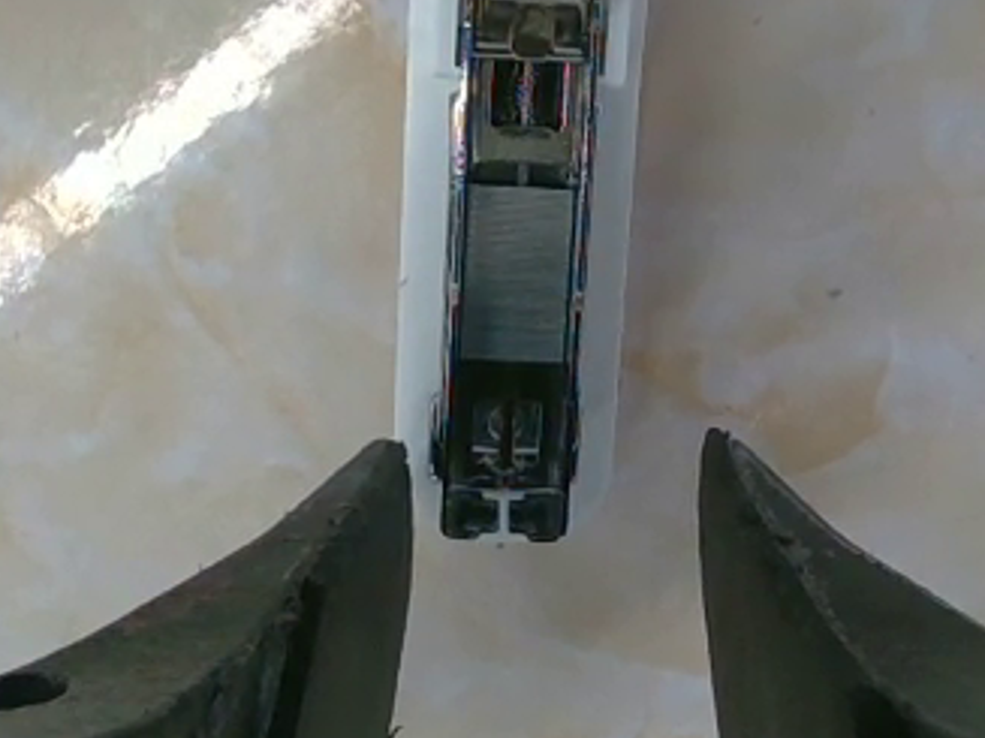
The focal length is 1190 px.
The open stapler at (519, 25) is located 2.2 inches from the end effector's fingertips.
